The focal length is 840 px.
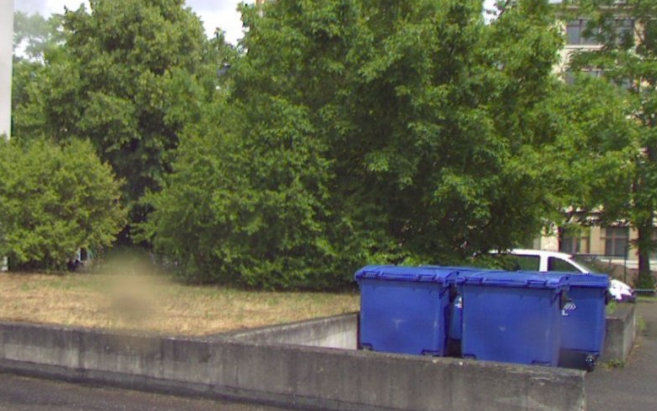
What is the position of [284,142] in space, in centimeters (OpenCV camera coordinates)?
(-89, -121, 1685)

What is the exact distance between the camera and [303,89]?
18077mm

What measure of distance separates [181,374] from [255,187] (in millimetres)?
8701

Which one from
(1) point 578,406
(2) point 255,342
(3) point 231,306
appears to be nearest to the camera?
(2) point 255,342

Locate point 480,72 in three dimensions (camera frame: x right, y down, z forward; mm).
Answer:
(2591, -2265, 16031)

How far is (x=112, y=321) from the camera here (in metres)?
8.92

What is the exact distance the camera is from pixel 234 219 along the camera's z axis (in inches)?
641

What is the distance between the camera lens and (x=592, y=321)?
12537 mm

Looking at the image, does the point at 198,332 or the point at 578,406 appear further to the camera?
the point at 578,406

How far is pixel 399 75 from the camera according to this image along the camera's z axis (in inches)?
603

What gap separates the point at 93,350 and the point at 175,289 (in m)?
7.36

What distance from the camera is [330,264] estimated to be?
16.5 m

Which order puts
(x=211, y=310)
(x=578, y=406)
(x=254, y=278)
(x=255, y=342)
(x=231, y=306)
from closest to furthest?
(x=255, y=342) → (x=578, y=406) → (x=211, y=310) → (x=231, y=306) → (x=254, y=278)

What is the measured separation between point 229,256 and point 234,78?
197 inches

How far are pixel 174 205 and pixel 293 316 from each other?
6.35 metres

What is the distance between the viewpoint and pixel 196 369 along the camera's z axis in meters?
7.44

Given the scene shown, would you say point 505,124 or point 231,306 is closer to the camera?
point 231,306

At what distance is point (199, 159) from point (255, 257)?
7.17 ft

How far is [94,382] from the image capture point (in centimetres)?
775

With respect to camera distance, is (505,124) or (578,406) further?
(505,124)

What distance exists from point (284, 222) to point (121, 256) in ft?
63.0

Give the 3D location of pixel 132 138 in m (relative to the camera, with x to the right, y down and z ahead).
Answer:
(-7.88, -2.65, 33.53)

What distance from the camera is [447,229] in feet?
56.8
